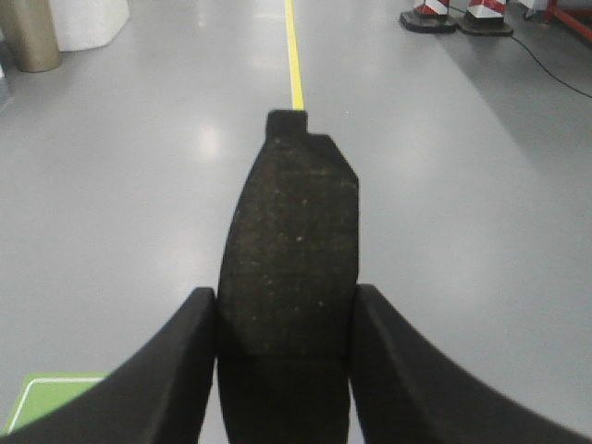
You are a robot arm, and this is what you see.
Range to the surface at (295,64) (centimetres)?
It's 267.9 cm away.
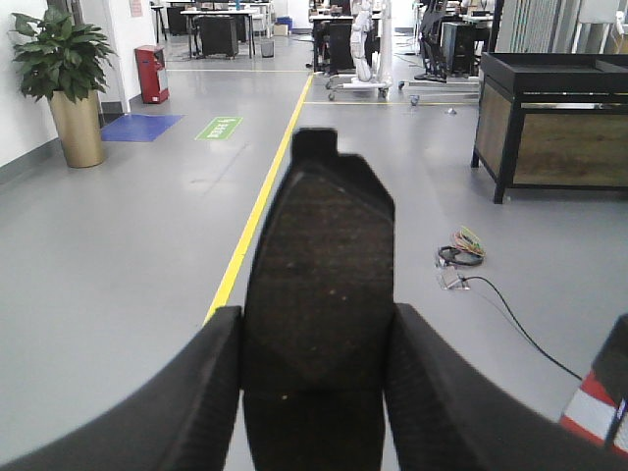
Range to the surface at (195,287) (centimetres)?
It's 203.9 cm away.
